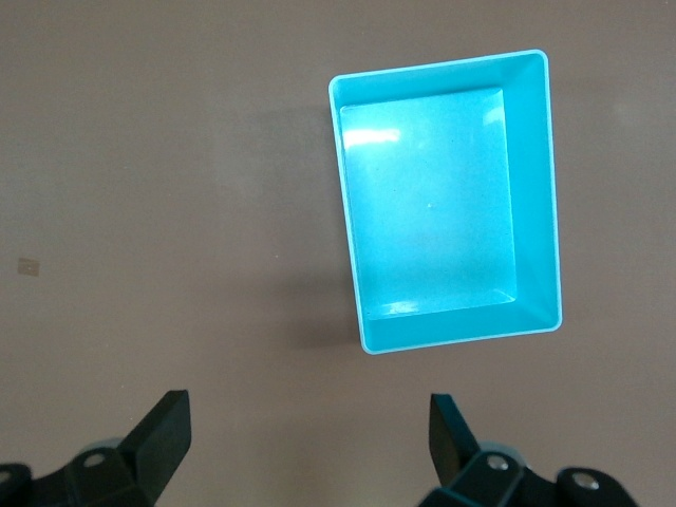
Query: Tell me the distance between the camera and the surface at (x=425, y=146). I need it in centimetres.
Result: 54.5 cm
Query: Estimate the camera's range to the surface at (x=96, y=82). I need it in centimetres.
Result: 53.6 cm
Query: At what distance from the camera does the surface at (x=567, y=316) appear? I need it in centimetres.
Result: 57.8 cm
Query: How much distance separates the camera from the surface at (x=562, y=464)? I need it in centimetres.
Result: 60.9 cm
Query: Range to the surface at (x=37, y=24)? I need it in centimetres.
Result: 52.6 cm
Query: I want to know how far the surface at (x=600, y=69) is from the camera. I need it in centimetres.
Result: 53.3 cm
Query: What's the range from the camera to the surface at (x=15, y=180)? I need it in centimetres.
Result: 55.3 cm
Query: Based on this photo, what's the distance between the surface at (x=37, y=24) and the surface at (x=567, y=316)? I need it in centimetres.
Result: 81.5 cm
